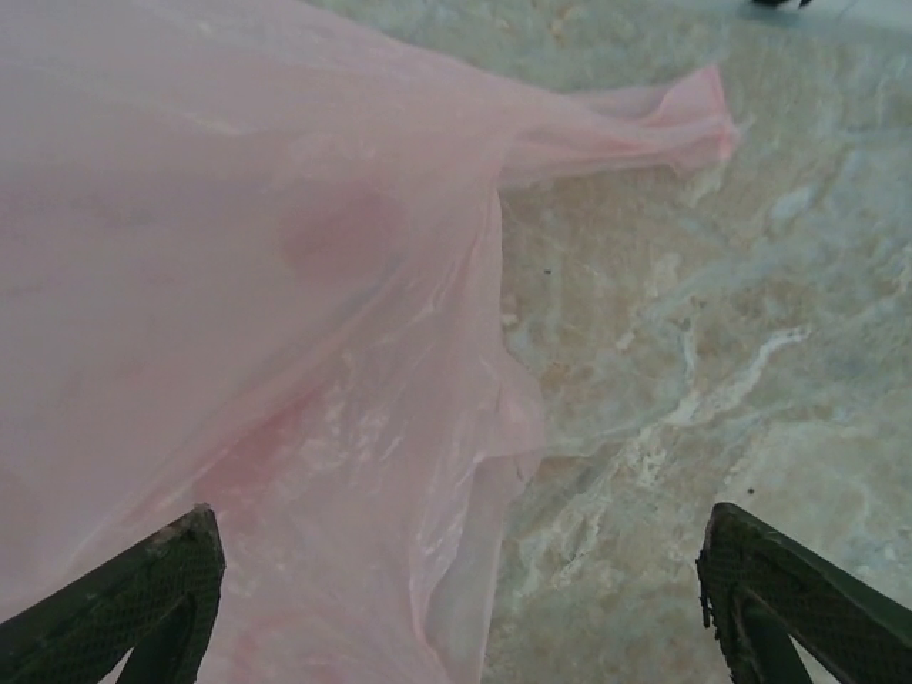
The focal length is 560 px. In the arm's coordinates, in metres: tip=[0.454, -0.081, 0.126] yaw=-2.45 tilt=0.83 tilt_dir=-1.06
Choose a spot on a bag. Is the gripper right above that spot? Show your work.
Bag: at (257, 285)
Where the gripper would land: (400, 537)
Gap right in the picture ≈ -0.062 m
Gap up in the picture ≈ 0.098 m
Picture right, in the arm's axes = (cos(yaw), sin(yaw)) = (cos(-2.45), sin(-2.45)) = (-0.770, -0.638)
Picture up, in the arm's axes = (-sin(yaw), cos(yaw)) = (0.638, -0.770)
Move = gap right · picture right + gap up · picture up = -0.062 · (-0.770, -0.638) + 0.098 · (0.638, -0.770) = (0.110, -0.036) m
Goal = tip + move = (0.454, -0.081) + (0.110, -0.036) = (0.564, -0.117) m
Length of the move = √(0.110² + (-0.036)²) = 0.116 m
Lined up (within 0.02 m)? 0.116 ≥ 0.02, so no
